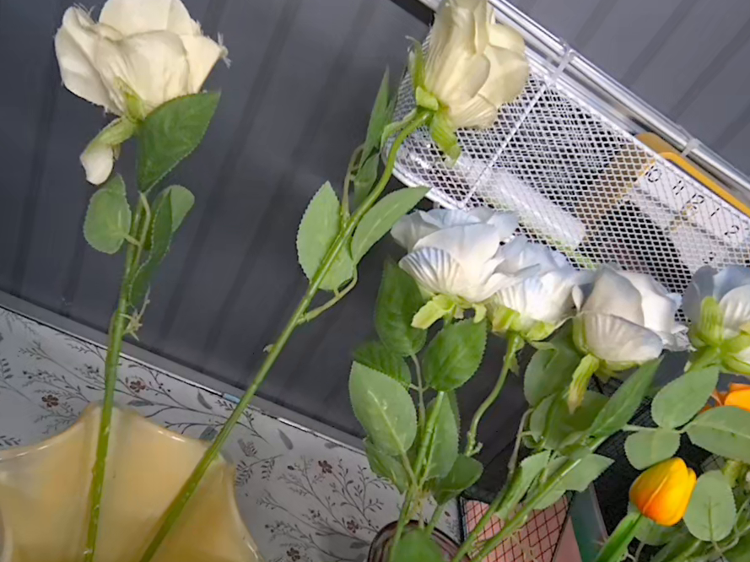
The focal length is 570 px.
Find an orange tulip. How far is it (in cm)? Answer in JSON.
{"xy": [660, 494], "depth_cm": 39.3}
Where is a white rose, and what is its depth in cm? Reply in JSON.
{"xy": [137, 57], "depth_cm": 27.4}
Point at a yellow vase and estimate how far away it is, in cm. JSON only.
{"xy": [25, 483], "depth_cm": 28.0}
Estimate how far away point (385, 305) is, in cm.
38.1
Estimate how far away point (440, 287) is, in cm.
35.1
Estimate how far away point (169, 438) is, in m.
0.326
